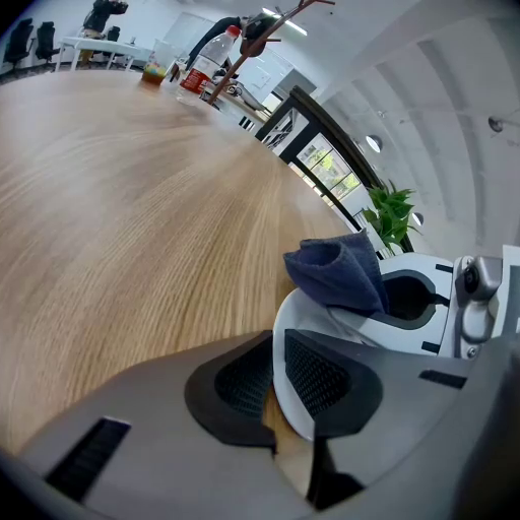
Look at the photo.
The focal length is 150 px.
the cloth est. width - 2.6 inches
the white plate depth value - 5.6 inches
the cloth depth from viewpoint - 3.5 inches
